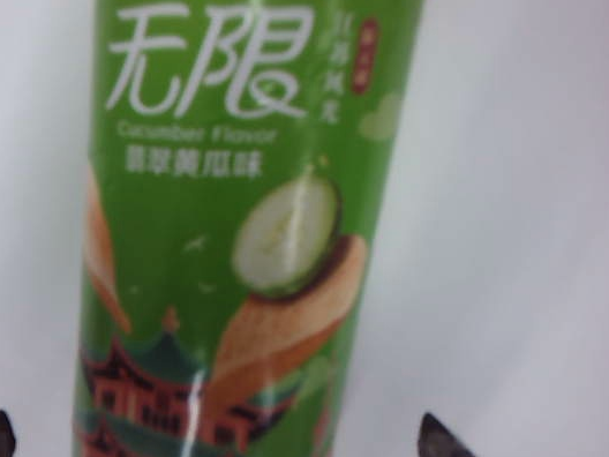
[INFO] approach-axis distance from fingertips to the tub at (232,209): 0.018 meters
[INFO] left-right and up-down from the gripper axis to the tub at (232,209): right: 0.004 meters, up: 0.036 meters
